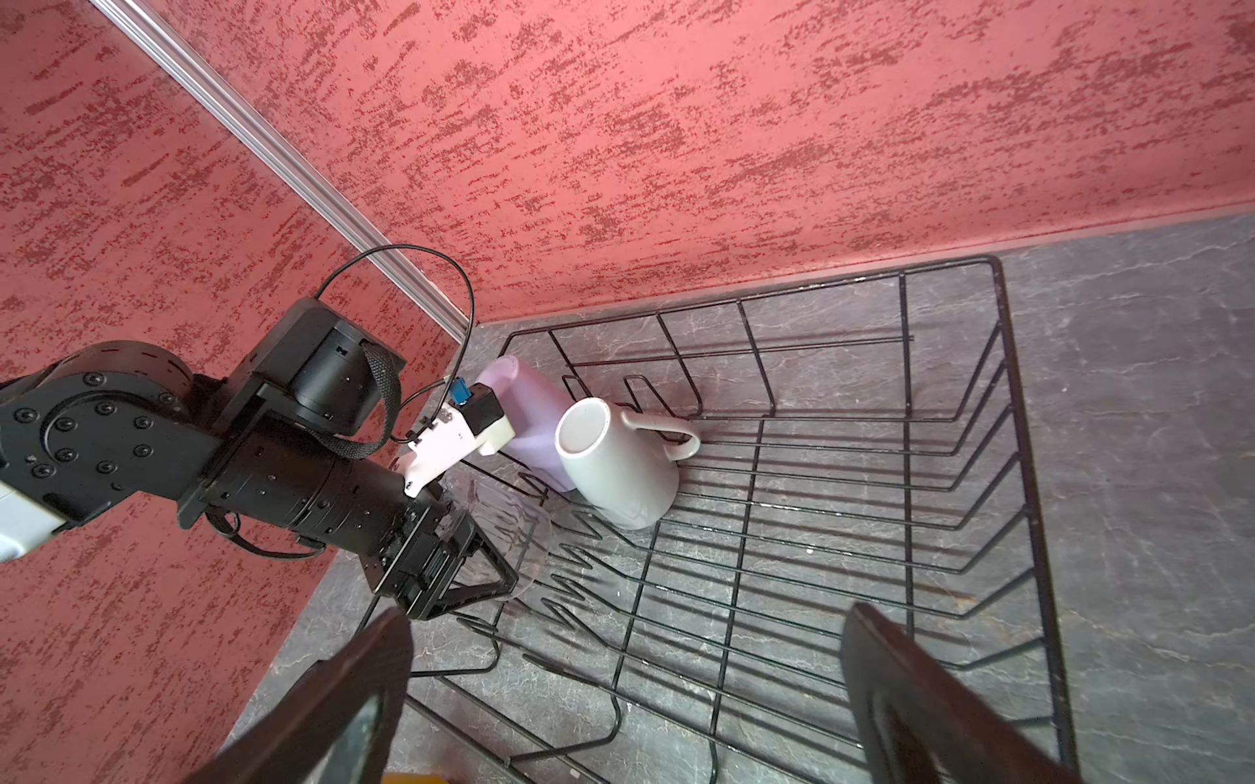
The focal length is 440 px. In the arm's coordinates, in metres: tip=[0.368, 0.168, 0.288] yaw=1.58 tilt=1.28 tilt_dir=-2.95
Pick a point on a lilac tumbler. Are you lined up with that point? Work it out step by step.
Lilac tumbler: at (533, 401)
Spot straight below the gripper: (848, 767)
Offset right in the picture ≈ -0.170 m
Offset up in the picture ≈ 0.237 m
Picture right, in the arm's axes = (cos(yaw), sin(yaw)) = (cos(1.58), sin(1.58)) = (-0.009, 1.000)
Picture up, in the arm's axes = (-sin(yaw), cos(yaw)) = (-1.000, -0.009)
Move = offset right · picture right + offset up · picture up = -0.170 · (-0.009, 1.000) + 0.237 · (-1.000, -0.009) = (-0.235, -0.172) m
Target = tip + move = (0.368, 0.168) + (-0.235, -0.172) = (0.133, -0.004) m
Distance to move = √((-0.235)² + (-0.172)²) = 0.291 m
Lined up (within 0.02 m)? 0.291 ≥ 0.02, so no
